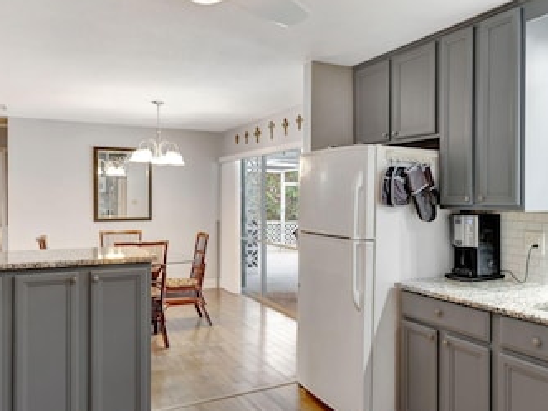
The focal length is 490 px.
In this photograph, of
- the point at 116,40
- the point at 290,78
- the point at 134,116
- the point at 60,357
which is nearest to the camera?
the point at 60,357

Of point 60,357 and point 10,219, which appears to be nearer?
point 60,357

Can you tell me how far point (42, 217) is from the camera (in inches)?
263

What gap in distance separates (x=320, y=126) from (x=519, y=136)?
1536 mm

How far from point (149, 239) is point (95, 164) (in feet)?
4.18

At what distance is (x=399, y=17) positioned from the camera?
2.81 metres

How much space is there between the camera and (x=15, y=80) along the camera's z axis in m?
4.53

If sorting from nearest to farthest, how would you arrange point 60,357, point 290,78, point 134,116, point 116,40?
point 60,357 < point 116,40 < point 290,78 < point 134,116

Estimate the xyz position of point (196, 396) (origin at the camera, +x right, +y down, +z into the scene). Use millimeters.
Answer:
(-536, 1351, 3552)

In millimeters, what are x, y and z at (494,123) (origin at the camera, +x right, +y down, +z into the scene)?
(1237, -459, 2673)

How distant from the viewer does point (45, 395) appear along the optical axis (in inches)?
108

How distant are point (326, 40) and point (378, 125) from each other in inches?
28.7

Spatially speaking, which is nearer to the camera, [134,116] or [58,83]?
[58,83]

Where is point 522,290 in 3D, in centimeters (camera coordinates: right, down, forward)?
(135, 46, 258)

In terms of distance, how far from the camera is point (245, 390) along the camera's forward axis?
364 cm

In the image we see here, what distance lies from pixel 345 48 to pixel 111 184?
15.2 feet

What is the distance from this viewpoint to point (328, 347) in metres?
3.17

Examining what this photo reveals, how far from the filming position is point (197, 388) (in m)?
3.70

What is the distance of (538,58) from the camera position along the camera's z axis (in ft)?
8.38

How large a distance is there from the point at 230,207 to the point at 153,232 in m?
1.17

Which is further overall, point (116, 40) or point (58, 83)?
point (58, 83)

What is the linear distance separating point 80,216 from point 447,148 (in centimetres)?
535

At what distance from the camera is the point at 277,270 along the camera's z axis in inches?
319
